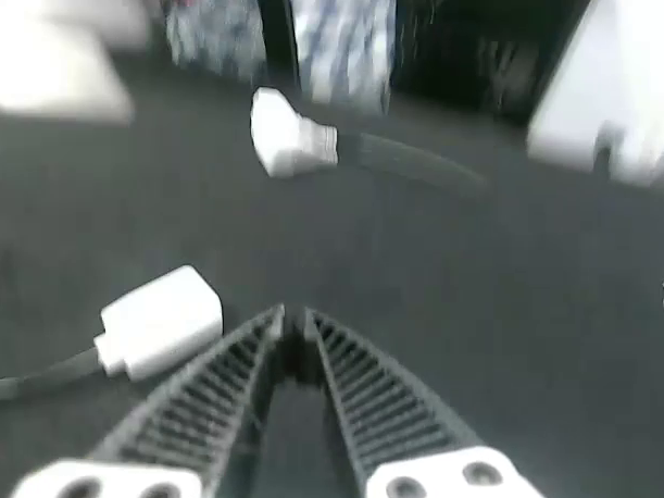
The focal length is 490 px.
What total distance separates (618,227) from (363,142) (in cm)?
19.0

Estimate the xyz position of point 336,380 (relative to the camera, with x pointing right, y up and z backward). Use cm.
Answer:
(0.1, -2.8, -10.4)

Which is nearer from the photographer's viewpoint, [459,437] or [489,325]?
[459,437]

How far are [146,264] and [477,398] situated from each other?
18.8cm

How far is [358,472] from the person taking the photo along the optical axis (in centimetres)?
8.2

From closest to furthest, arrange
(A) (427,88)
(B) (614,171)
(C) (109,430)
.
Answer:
(C) (109,430) → (B) (614,171) → (A) (427,88)

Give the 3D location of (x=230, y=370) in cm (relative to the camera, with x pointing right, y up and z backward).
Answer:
(-2.1, -2.6, -10.5)

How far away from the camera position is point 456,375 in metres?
0.246

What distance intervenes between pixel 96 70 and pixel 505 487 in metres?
0.465

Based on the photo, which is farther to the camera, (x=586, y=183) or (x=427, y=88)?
(x=427, y=88)

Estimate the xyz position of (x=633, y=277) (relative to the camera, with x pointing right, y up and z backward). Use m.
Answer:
(0.186, -0.018, -0.308)

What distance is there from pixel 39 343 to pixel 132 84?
0.256m

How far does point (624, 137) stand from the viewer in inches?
58.59

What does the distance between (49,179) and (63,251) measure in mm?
70

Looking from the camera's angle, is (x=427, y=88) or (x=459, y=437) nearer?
(x=459, y=437)

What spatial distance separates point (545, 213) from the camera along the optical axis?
0.343 m

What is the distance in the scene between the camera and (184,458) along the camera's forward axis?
0.083 meters

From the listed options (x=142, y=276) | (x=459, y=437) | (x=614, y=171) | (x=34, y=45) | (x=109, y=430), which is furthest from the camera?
(x=34, y=45)

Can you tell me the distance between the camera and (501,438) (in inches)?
8.92

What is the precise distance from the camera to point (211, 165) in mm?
346

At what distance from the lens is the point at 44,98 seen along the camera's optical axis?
0.393m

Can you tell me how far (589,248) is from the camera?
0.322 meters

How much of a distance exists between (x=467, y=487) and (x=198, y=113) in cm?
36.9
